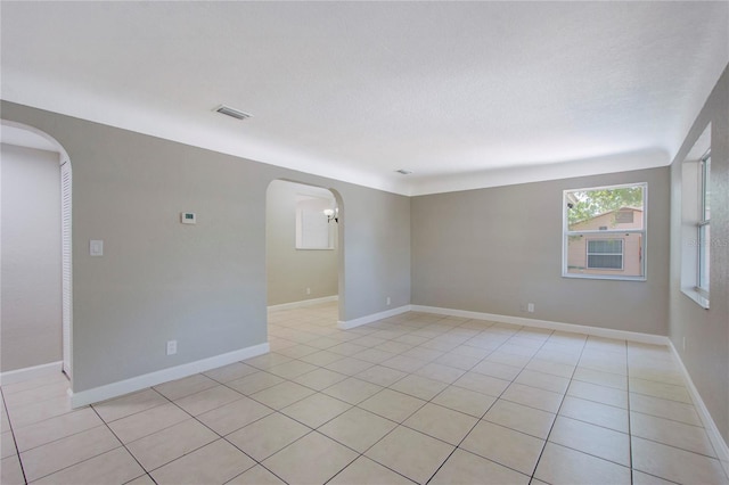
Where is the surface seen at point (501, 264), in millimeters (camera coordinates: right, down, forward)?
(2233, 361, 5508)

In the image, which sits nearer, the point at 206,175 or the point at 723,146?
the point at 723,146

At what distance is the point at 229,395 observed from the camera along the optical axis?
288 centimetres

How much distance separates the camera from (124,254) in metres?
2.91

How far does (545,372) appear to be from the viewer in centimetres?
336

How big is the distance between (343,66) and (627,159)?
4217 mm

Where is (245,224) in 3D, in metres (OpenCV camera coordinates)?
(-1.34, -0.20, 3.82)

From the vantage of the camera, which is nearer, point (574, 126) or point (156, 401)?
point (156, 401)

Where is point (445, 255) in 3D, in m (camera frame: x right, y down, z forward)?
(1.47, 0.24, 6.11)

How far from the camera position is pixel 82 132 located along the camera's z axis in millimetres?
2699

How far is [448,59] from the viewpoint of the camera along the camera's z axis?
2.15m

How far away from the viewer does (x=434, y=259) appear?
6246 mm

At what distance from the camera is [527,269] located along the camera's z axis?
529 cm

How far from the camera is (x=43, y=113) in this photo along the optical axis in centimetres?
253

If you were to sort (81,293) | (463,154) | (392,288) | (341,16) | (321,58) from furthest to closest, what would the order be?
(392,288)
(463,154)
(81,293)
(321,58)
(341,16)

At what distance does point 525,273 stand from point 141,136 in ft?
17.2

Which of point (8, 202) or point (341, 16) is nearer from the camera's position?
point (341, 16)

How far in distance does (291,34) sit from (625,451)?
3.19 m

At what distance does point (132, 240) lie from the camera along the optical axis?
2959mm

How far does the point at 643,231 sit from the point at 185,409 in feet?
18.2

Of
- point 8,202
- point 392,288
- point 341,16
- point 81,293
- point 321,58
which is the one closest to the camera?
point 341,16

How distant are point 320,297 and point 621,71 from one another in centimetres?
623

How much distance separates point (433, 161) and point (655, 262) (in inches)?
123
